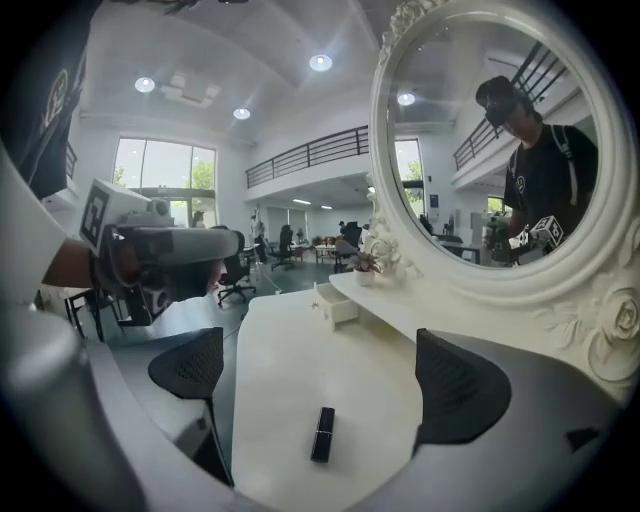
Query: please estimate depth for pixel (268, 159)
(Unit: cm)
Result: approximately 443.0cm
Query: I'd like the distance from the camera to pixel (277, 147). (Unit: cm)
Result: approximately 420.7cm
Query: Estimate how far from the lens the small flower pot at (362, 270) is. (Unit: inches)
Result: approximately 15.8in
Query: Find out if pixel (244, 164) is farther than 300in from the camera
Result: no
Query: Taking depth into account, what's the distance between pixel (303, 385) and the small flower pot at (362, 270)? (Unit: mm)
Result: approximately 299mm
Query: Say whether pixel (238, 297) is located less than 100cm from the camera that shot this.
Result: no
